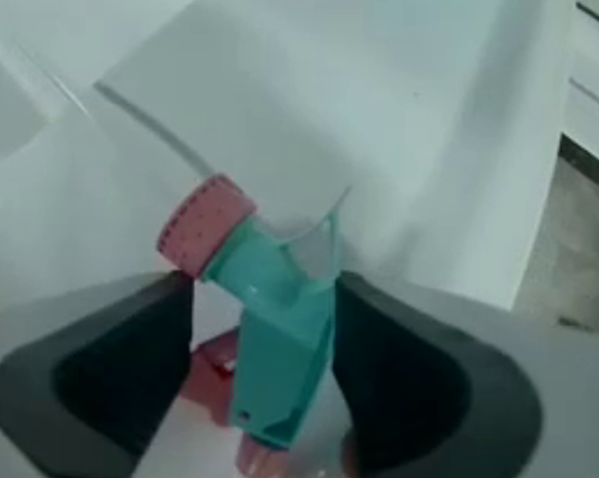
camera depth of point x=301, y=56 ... 0.169 meters
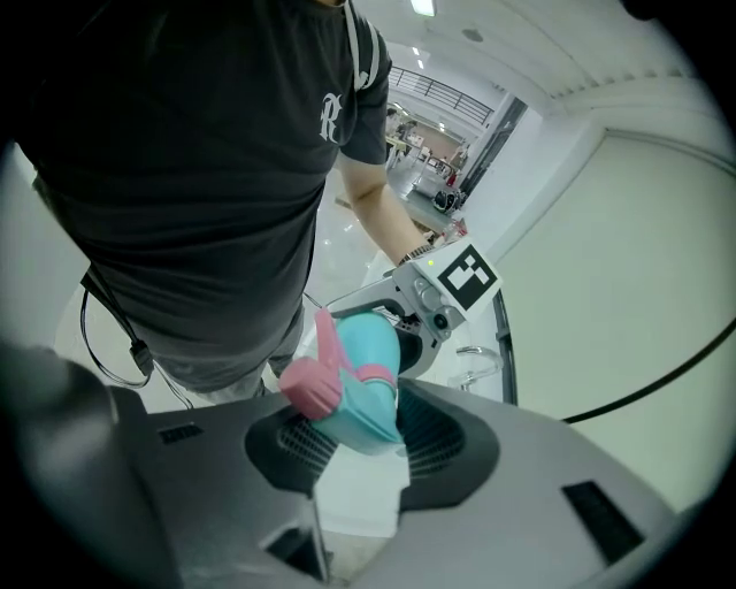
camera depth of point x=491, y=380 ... 1.148 meters
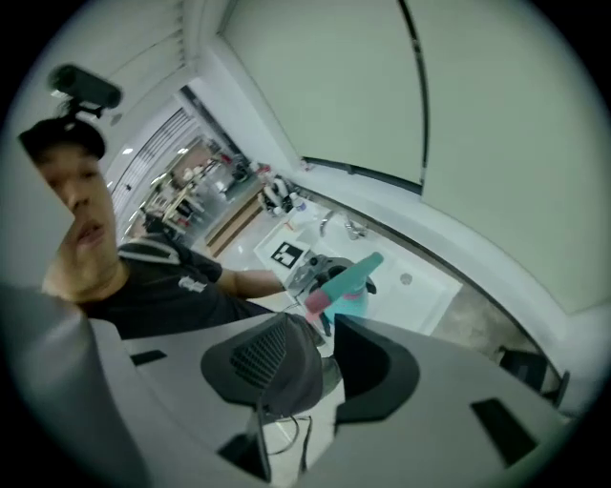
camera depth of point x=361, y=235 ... 0.671 meters
